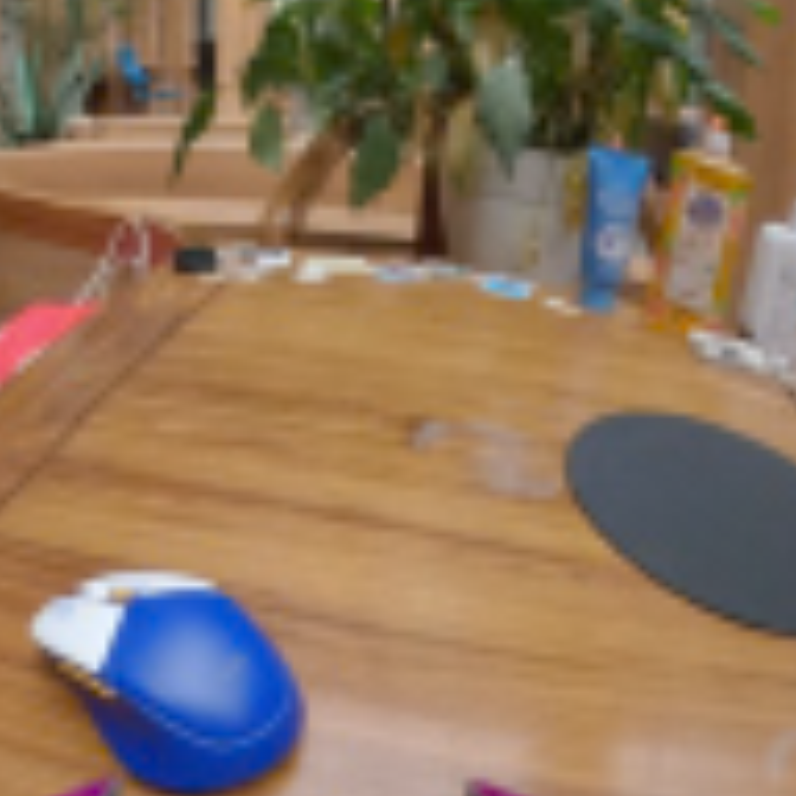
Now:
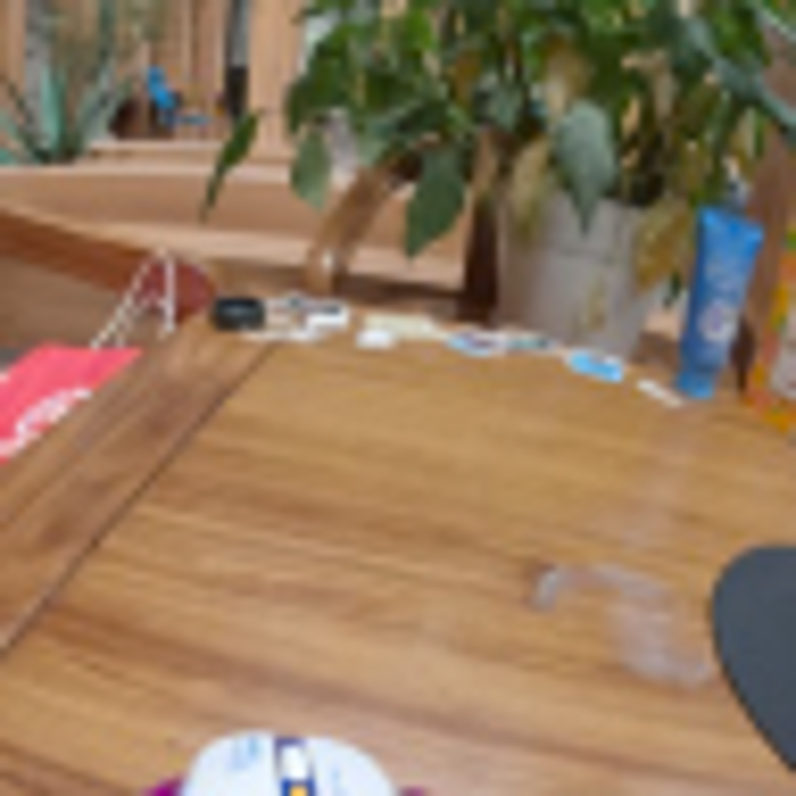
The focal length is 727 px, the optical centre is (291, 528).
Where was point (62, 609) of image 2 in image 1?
[57, 460]
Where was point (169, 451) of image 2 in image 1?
[137, 359]
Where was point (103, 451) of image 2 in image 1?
[86, 363]
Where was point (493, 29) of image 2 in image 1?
[424, 1]
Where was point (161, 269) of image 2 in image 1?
[134, 234]
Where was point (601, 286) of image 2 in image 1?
[534, 227]
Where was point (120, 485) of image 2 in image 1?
[99, 383]
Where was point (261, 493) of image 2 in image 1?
[207, 383]
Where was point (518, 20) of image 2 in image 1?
out of view
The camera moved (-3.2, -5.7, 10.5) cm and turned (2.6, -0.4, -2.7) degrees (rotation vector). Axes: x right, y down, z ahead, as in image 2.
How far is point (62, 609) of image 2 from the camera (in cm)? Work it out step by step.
Match in image 1: (57, 460)
Lens distortion: too large to triangulate
Depth: about 27.8 cm
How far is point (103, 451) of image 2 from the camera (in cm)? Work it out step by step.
Match in image 1: (86, 363)
Lens distortion: too large to triangulate
Depth: about 38.1 cm
